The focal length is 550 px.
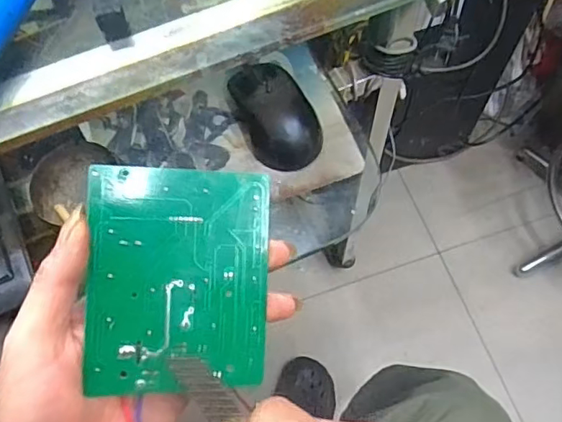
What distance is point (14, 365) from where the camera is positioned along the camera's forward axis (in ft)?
0.819

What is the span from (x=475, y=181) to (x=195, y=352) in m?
1.177

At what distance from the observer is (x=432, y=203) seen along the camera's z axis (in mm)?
1307

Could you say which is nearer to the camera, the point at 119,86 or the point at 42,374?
the point at 42,374

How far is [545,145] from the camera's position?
1.398 m

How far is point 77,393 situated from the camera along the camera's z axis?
0.260 m

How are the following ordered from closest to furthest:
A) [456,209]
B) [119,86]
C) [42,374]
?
[42,374]
[119,86]
[456,209]

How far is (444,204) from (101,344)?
3.745 feet

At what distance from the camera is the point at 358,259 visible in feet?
4.034

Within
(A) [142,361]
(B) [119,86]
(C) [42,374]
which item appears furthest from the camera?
(B) [119,86]

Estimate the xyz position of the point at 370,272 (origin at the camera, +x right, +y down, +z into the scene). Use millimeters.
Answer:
(197, 136, 1218)

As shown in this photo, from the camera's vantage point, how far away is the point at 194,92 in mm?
531

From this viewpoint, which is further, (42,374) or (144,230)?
(144,230)

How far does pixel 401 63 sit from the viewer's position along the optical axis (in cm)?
55.6

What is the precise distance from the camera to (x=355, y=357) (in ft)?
3.605

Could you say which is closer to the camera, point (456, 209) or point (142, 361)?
point (142, 361)

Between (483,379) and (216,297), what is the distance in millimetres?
955

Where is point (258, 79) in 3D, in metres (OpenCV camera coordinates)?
(-0.020, -0.118, 0.496)

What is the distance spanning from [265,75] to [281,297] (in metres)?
0.269

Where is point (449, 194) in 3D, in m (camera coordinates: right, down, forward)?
(0.403, -0.039, 1.318)

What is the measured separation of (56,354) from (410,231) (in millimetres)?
1096

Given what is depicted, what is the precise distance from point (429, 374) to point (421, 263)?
630mm

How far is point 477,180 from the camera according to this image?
1334mm
